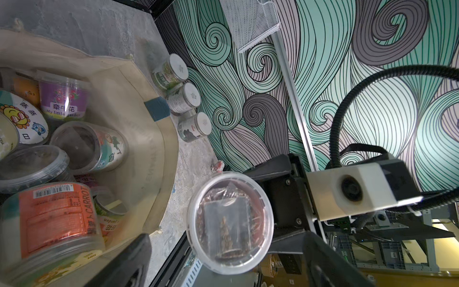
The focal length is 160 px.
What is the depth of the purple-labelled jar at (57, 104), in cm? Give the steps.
Actual span ≈ 7.9 cm
Opposite edges: (53, 124), (64, 76)
Span in the image = √((64 - 53)² + (124 - 76)²) = 49 px
Distance from the camera = focal length × actual span / span in the image = 160 × 7.9 / 49 = 25.8 cm
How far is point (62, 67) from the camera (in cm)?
23.6
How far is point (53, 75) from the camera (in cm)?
24.2
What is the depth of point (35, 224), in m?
0.167
